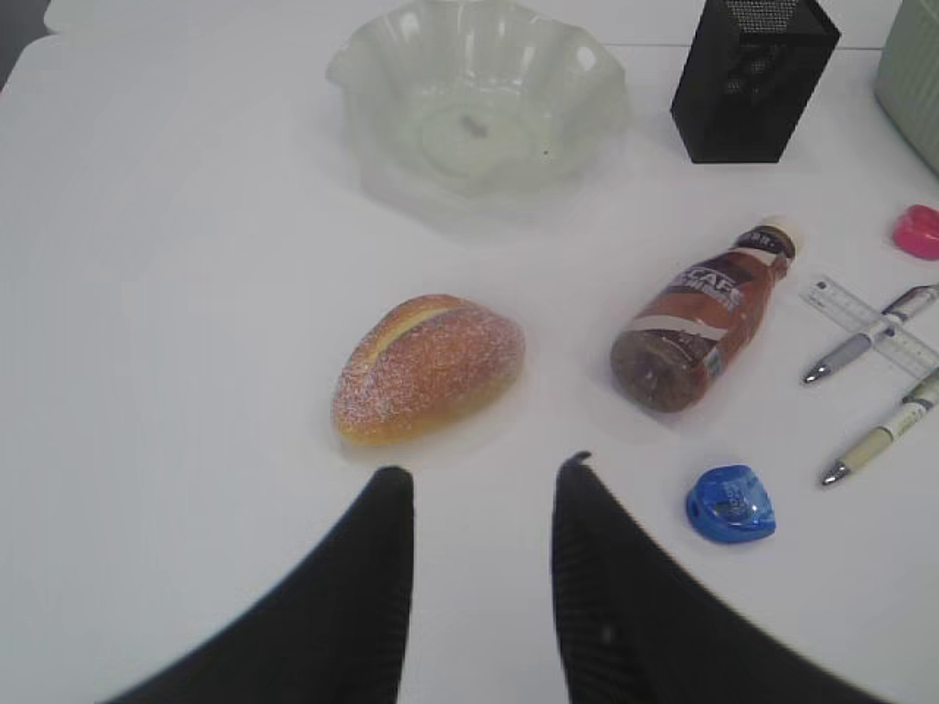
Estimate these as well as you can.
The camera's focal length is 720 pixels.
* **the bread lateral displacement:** 1.8 cm to the left
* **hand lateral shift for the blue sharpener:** 12.7 cm to the right
